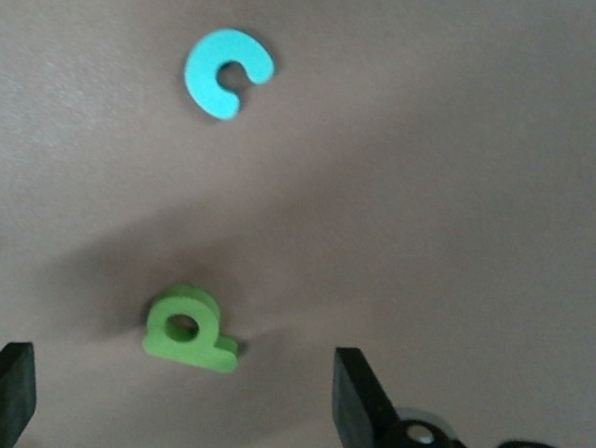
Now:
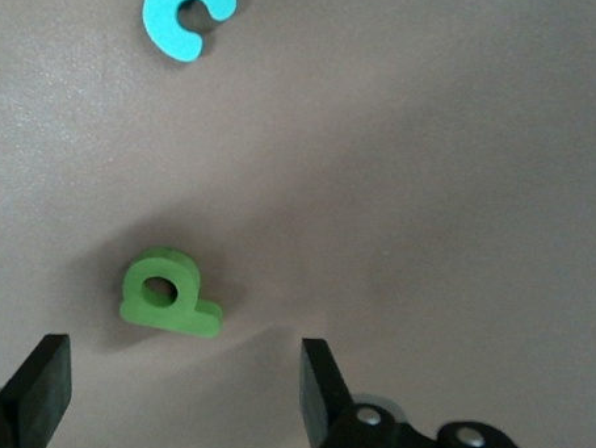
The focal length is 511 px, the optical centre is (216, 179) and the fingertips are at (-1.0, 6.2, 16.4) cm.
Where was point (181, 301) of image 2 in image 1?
[202, 337]
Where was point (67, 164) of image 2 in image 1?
[100, 204]
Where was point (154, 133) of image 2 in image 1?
[185, 179]
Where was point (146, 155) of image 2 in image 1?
[176, 199]
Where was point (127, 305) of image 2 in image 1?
[151, 339]
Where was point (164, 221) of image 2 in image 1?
[189, 261]
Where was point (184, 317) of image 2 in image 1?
[203, 352]
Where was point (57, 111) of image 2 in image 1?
[94, 154]
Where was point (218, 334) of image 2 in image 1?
[235, 368]
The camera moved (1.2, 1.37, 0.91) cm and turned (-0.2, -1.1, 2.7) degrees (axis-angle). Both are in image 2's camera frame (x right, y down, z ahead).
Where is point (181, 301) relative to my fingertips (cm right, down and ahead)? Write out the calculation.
Same point in image 1: (202, 337)
Lens distortion: small
Corrected for the turn = (202, 337) rotated by (0.2, 1.1, -2.7) degrees = (219, 335)
Shift in x = 219 − 181 = 38 px
Pixels from centre = 219 − 216 = 3 px
Depth = (focal length × move right − pixels from centre × move ahead) / shift = (511 × 1.2 − 3 × 0.91) / 38 = (613.2 − 2.73) / 38 = 610.47 / 38 = 16.1 cm
Right of the camera = (x − centre x) × depth / focal length = (181 − 216) × 16.1 / 511 = -1.1 cm
Down from the camera = (y − centre y) × depth / focal length = (301 − 179) × 16.1 / 511 = 3.8 cm
Offset = (right, down, depth) − fingertips = (-1.1, 3.8, 16.1) − (-1.0, 6.2, 16.4) = (-0.1, -2.4, -0.3) cm
Between the fingers? no
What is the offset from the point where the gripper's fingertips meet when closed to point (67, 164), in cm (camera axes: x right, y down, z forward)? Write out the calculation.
Same point in image 1: (100, 204)
Lens distortion: small
Corrected for the turn = (100, 204) rotated by (0.2, 1.1, -2.7) degrees = (112, 207)
Shift in x = 112 − 67 = 45 px
Pixels from centre = 112 − 216 = -104 px
Depth = (focal length × move right − pixels from centre × move ahead) / shift = (511 × 1.2 − (-104) × 0.91) / 45 = (613.2 − (-94.64)) / 45 = 707.84 / 45 = 15.7 cm
Right of the camera = (x − centre x) × depth / focal length = (67 − 216) × 15.7 / 511 = -4.6 cm
Down from the camera = (y − centre y) × depth / focal length = (164 − 179) × 15.7 / 511 = -0.5 cm
Offset = (right, down, depth) − fingertips = (-4.6, -0.5, 15.7) − (-1.0, 6.2, 16.4) = (-3.6, -6.7, -0.7) cm
Between the fingers? no
